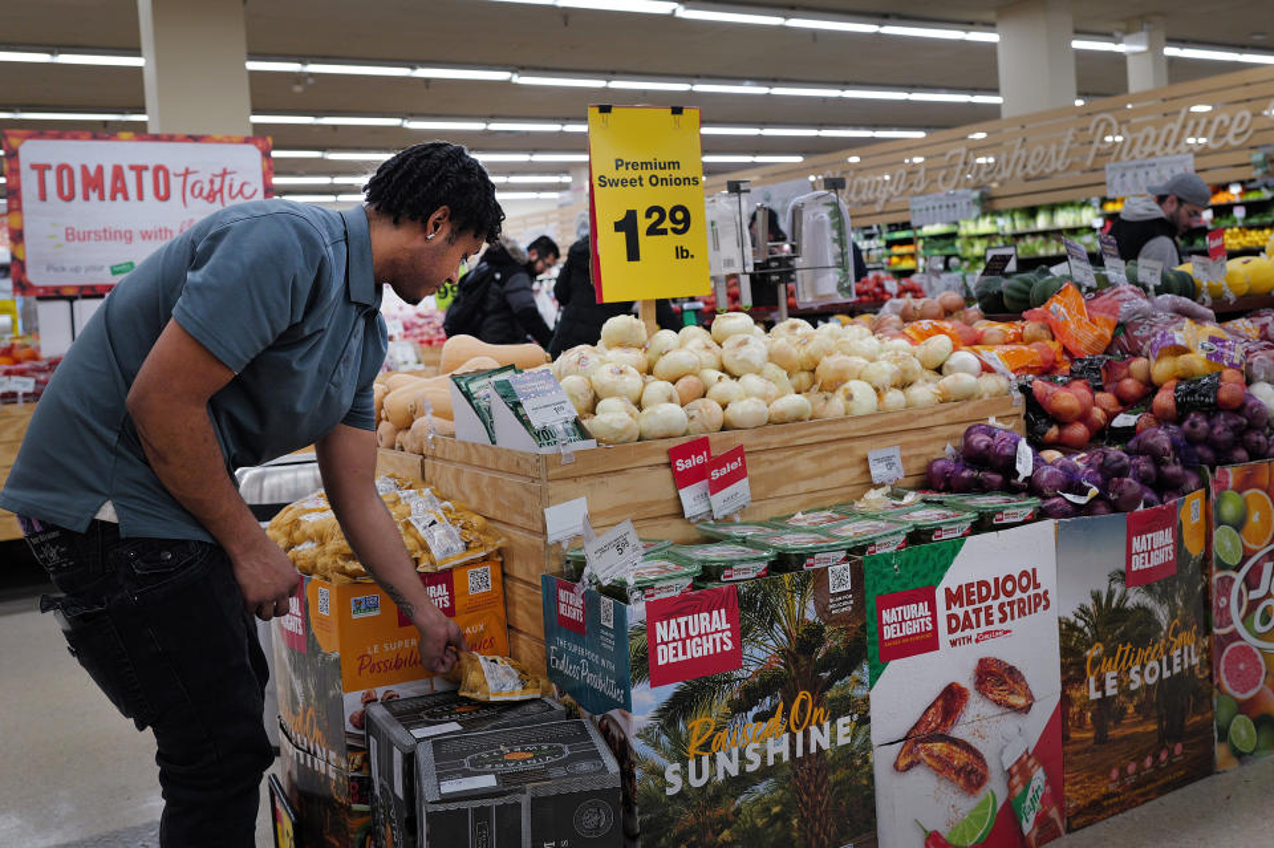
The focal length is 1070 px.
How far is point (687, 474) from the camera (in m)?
2.31
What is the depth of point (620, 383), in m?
2.40
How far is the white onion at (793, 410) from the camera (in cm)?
247.1
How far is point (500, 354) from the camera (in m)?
3.69
